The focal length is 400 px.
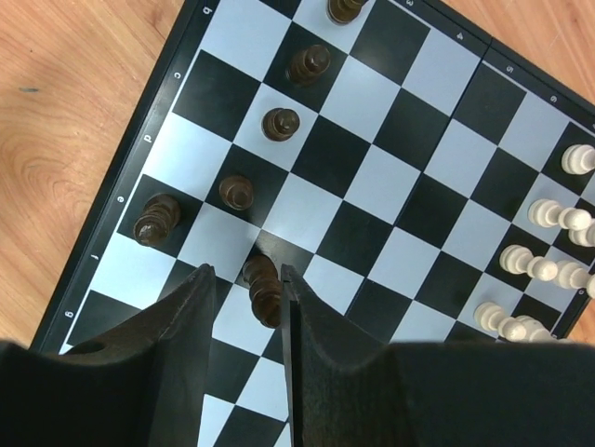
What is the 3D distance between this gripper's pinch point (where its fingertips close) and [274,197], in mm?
61

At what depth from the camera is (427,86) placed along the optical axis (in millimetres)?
207

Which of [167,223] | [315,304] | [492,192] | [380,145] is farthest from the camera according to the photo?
[492,192]

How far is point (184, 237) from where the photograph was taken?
0.634 feet

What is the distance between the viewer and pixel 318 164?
20.2 centimetres

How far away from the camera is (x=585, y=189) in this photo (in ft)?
0.79

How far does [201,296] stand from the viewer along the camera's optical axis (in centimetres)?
11.1

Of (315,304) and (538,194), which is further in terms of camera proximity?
(538,194)

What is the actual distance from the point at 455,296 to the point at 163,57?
0.655 ft

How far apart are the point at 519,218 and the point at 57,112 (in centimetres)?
25.2

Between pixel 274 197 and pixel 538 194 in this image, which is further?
pixel 538 194

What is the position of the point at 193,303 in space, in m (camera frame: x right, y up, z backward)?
(-0.027, -0.020, -0.100)

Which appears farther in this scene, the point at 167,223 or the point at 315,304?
the point at 167,223

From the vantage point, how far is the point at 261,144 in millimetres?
193

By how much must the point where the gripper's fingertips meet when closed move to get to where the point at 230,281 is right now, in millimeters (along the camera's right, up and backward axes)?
(-16, -11, -55)

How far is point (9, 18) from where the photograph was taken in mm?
172

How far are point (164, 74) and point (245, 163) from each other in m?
0.06

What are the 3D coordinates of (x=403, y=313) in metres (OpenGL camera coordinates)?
(0.058, -0.050, -0.230)

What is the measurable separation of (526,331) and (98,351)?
23.8 cm

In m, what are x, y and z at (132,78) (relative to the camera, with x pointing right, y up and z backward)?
(-0.081, 0.071, -0.189)

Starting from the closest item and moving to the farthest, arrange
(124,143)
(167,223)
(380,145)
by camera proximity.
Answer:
(167,223), (124,143), (380,145)

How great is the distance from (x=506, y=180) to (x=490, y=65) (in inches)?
2.41

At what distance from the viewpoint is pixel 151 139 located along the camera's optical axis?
0.593ft

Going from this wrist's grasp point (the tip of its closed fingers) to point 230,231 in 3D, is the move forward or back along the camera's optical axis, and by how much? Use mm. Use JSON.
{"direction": "forward", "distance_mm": 50}

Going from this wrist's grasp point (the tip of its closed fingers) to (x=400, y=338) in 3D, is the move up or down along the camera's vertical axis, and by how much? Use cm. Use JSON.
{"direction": "down", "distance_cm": 4.7}

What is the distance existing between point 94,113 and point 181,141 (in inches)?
1.90

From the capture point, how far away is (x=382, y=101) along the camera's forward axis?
203 mm
